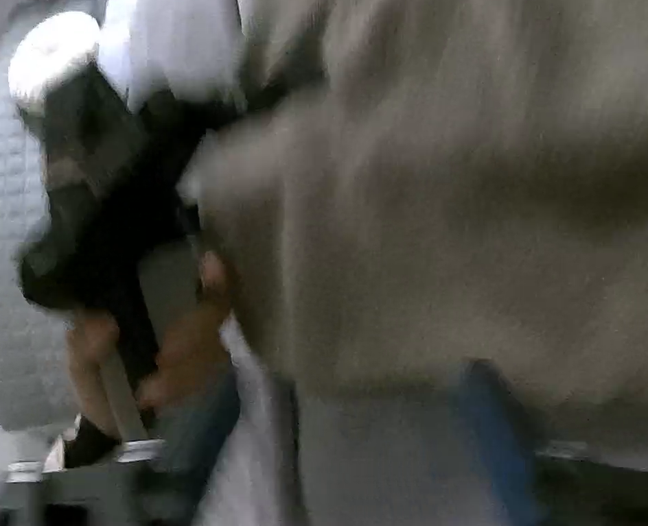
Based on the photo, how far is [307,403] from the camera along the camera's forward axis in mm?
276

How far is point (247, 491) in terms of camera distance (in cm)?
33.8

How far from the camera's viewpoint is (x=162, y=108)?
0.18 m

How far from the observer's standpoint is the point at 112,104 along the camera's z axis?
184 millimetres

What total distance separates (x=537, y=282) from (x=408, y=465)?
126 mm

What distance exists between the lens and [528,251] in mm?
127

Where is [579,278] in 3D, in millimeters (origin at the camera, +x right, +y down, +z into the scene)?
(80, 5, 113)

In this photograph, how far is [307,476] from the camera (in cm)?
28.2

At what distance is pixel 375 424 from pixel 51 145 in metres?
0.23

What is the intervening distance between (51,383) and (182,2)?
5.293 feet

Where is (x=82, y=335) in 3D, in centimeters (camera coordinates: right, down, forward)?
(-12.9, 3.8, 19.5)

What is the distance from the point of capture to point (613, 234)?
0.10 metres

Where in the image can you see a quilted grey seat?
[10,273]

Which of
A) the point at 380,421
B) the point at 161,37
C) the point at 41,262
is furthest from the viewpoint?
the point at 161,37

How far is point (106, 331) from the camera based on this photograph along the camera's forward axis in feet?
0.64

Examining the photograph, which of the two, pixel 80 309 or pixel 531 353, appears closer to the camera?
pixel 531 353

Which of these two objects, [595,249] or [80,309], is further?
[80,309]

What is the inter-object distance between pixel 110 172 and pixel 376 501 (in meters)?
0.23
